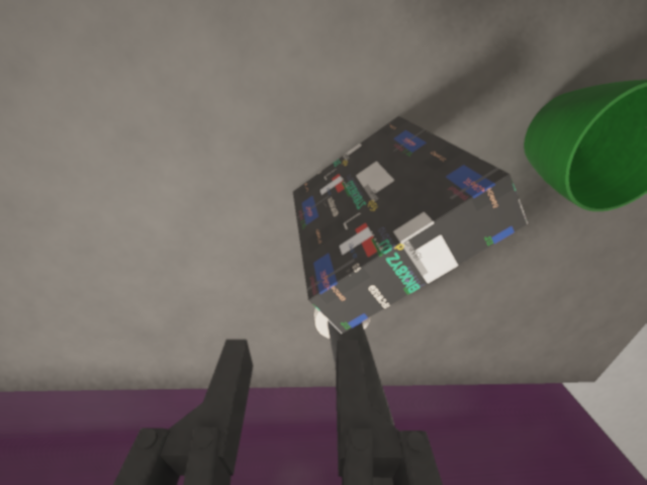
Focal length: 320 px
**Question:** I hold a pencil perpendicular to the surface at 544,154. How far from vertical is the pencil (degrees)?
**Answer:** 79

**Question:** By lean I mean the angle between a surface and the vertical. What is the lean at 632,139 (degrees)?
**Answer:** 12

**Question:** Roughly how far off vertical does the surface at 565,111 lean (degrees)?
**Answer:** 12

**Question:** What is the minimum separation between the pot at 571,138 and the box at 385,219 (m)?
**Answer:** 0.128

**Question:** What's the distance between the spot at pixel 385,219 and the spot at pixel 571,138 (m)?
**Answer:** 0.241

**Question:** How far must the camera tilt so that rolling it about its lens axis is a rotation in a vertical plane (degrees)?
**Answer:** 58

